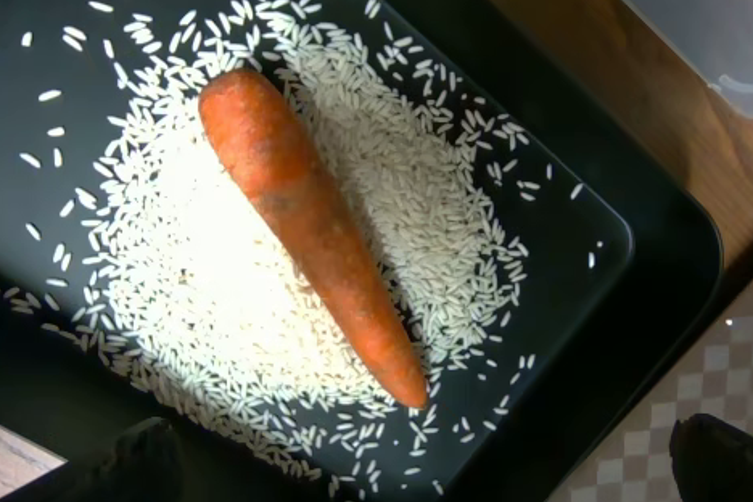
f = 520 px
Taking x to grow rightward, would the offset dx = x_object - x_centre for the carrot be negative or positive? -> Negative
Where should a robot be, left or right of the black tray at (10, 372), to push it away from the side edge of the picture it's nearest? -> Left
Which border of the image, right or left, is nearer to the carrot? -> Left
